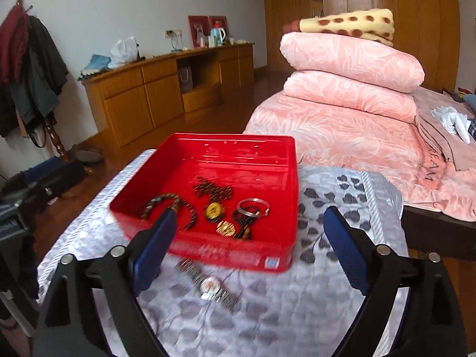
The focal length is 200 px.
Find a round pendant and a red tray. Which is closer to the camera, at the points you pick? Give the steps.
Round pendant: at (216, 210), depth ≈ 30.2 cm
Red tray: at (258, 165), depth ≈ 40.9 cm
Compare the depths: 30.2 < 40.9
Answer: round pendant
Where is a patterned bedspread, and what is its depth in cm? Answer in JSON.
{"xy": [302, 311], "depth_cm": 17.0}
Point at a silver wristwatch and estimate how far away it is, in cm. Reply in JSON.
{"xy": [208, 286], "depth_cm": 20.0}
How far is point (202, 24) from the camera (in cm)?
231.0
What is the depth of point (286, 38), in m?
0.81
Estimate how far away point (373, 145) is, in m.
0.60
